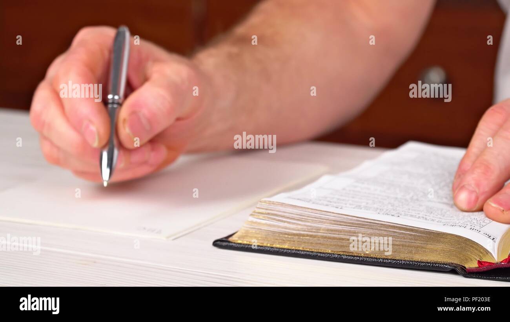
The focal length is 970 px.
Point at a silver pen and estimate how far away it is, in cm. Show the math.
Location: (115, 100)
Edge pixels: (105, 185), (124, 26)
Apparent size = sqrt((124 - 105)**2 + (185 - 26)**2) = 160 px
Real size ~ 12.8 cm
Distance from the camera = focal length * real size / apparent size = 970 * 12.8 / 160 = 77.6 cm
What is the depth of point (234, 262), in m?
0.634
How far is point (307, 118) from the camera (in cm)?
102.7
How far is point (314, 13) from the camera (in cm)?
106.6
